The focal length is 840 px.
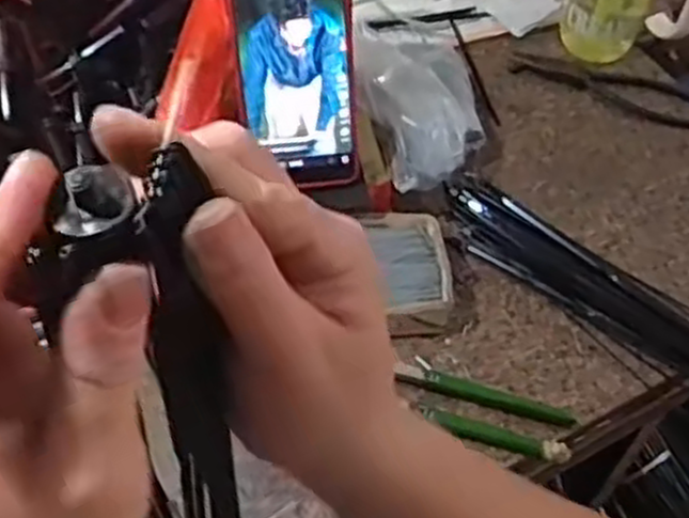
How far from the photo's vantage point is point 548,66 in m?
0.798

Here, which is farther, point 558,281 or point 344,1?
point 558,281

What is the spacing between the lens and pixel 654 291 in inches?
24.61

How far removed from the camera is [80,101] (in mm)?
627

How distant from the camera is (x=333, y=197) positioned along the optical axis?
0.609 metres

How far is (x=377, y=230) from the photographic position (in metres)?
0.622

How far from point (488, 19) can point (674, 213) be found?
0.269m

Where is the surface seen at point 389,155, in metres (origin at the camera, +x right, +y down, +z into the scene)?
(0.035, -0.078, 0.642)

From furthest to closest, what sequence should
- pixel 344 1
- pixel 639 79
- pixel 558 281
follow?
1. pixel 639 79
2. pixel 558 281
3. pixel 344 1

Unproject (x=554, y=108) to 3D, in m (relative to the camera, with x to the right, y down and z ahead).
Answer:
(0.194, -0.138, 0.766)

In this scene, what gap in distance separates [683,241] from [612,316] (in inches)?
4.40

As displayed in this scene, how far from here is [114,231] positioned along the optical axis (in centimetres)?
19.1

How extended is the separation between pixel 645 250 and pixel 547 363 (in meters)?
0.146

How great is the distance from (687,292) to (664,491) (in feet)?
2.183

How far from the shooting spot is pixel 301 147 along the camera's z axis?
0.593 m

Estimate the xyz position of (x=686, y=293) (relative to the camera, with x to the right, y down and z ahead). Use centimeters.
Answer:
(26.7, 2.6, 63.3)

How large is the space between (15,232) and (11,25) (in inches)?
19.79

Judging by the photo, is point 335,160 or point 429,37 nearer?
point 335,160

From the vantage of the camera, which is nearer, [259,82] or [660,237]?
[259,82]

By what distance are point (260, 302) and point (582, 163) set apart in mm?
555

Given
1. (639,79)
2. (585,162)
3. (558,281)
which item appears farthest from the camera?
(639,79)

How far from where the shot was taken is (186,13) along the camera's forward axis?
2.011ft

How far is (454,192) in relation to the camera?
2.177ft
